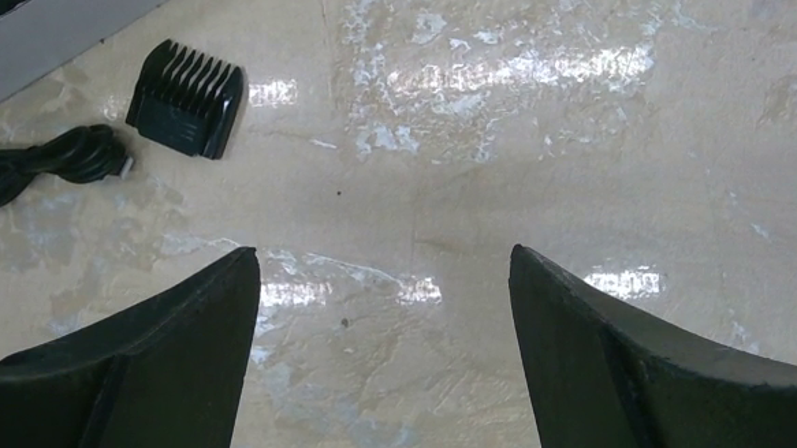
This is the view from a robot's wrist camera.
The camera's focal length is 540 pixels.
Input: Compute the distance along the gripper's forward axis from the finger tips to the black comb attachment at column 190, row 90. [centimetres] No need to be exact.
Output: 12
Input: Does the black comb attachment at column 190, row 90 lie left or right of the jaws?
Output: left
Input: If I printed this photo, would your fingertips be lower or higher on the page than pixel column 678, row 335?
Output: higher
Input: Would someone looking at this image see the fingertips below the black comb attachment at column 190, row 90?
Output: yes
